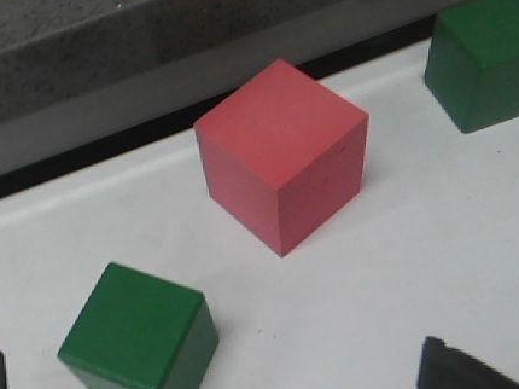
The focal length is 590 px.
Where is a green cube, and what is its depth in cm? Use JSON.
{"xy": [140, 342], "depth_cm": 24.6}
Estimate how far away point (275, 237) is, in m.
0.297
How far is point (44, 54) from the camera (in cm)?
28.8
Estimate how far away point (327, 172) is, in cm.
28.2
